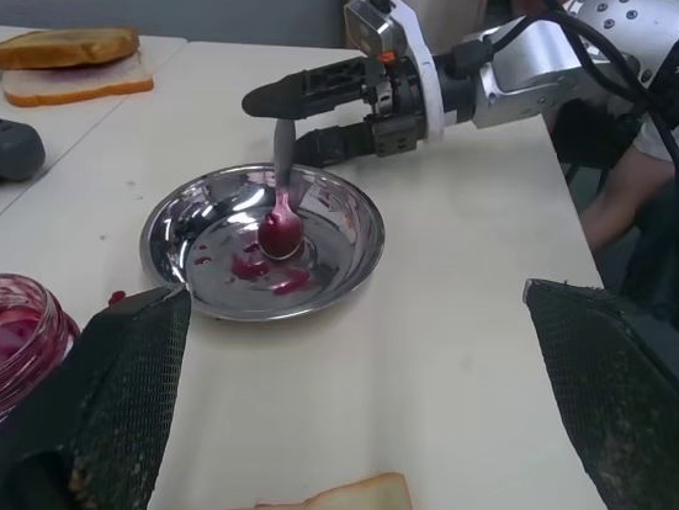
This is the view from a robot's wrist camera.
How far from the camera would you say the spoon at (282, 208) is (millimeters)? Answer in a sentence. The spoon at (282, 208) appears at a camera distance of 299 millimeters.
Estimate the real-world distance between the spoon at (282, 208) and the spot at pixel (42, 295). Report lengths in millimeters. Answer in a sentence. distance from the spoon at (282, 208) to the spot at pixel (42, 295) is roughly 156 millimeters
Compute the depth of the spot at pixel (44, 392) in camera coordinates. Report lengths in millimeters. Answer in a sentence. The distance from the camera to the spot at pixel (44, 392) comes out to 59 millimeters.
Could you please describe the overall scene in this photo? A robotic arm is holding a spoon coated in something dark red over a shiny metal dish on a white table. Slices of bread and a glass jar with dark red contents are also on the table, and the dark gripper fingers of the camera's own arm show at the left and right edges. Part of a person can be seen in the background at the right.
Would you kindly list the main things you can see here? I can see a robotic arm, a spoon, a metal dish, a glass jar, some bread and a white table.
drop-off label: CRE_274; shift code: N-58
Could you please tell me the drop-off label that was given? The drop-off label is CRE_274.
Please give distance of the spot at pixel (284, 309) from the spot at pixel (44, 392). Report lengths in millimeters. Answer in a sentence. Measured point to point, the spot at pixel (284, 309) and the spot at pixel (44, 392) are 188 millimeters apart.
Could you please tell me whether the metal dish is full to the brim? No, it isn't.
